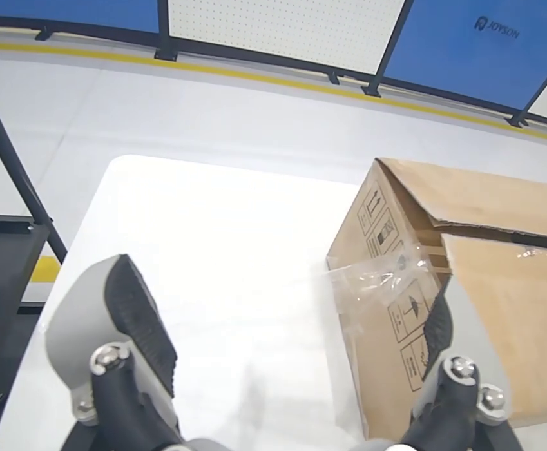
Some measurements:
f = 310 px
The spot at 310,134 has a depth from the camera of 1.808m.
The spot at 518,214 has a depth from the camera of 0.250m.
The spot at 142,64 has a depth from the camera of 1.977m.
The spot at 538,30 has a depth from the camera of 2.129m.
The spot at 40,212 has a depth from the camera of 0.590m.
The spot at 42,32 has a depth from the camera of 2.031m.
